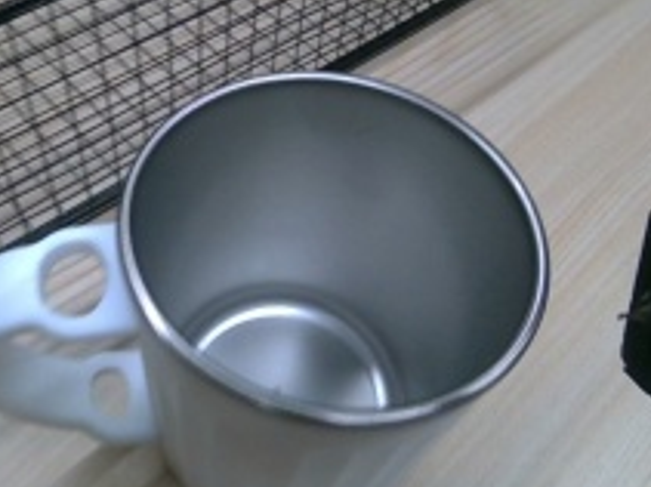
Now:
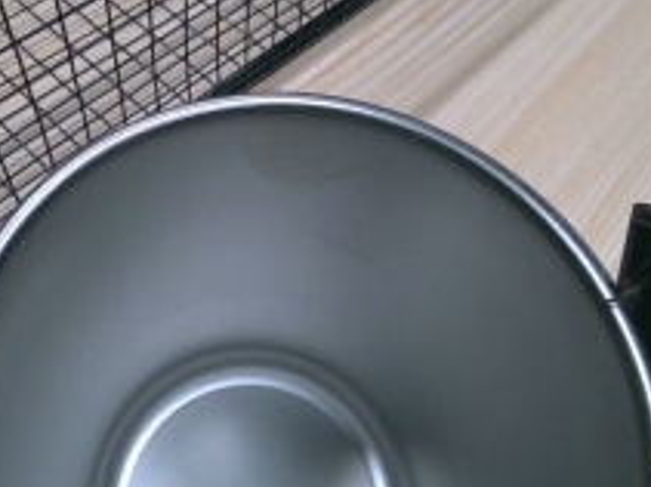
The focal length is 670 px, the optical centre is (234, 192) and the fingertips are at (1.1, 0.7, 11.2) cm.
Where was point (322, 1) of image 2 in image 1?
[357, 38]
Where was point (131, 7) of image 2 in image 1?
[215, 27]
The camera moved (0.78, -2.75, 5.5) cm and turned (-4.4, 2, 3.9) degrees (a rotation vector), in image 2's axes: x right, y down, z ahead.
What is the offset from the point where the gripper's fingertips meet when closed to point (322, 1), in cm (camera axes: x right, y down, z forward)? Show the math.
Match in image 1: (357, 38)
Lens distortion: small
Corrected for the turn = (357, 38) rotated by (4.4, -2, -3.9) degrees = (323, -24)
Parallax in y = -24 - 1 = -25 px
Pixels from centre = -24 - 192 = -216 px
Depth = (focal length * move down - pixels from centre * move ahead) / parallax = (670 * (-2.75) - (-216) * 5.5) / (-25) = (-1842.5 - (-1188)) / (-25) = -654.5 / (-25) = 26.2 cm
Right of the camera = (x - centre x) * depth / focal length = (322 - 234) * 26.2 / 670 = 3.4 cm
Down from the camera = (y - centre y) * depth / focal length = (1 - 192) * 26.2 / 670 = -7.5 cm
Offset = (right, down, depth) - fingertips = (3.4, -7.5, 26.2) - (1.1, 0.7, 11.2) = (2.3, -8.2, 15.0) cm
Between the fingers? no
